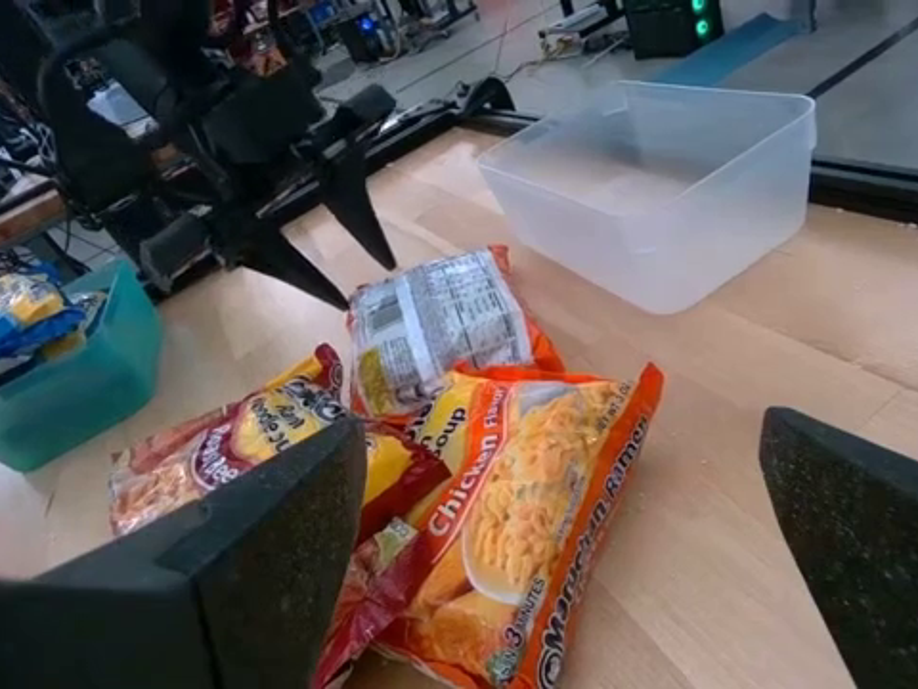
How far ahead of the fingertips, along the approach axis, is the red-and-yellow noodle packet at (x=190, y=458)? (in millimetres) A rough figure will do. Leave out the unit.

132

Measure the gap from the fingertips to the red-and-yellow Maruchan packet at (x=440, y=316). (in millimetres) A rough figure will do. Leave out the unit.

233

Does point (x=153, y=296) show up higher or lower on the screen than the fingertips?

higher

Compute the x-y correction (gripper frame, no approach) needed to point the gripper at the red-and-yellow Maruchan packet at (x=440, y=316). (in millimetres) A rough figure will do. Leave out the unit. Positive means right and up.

(-42, -50)

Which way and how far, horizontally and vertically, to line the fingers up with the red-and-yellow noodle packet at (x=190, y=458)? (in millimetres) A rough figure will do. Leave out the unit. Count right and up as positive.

(-142, -82)

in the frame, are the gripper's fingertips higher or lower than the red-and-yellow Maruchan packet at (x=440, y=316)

lower

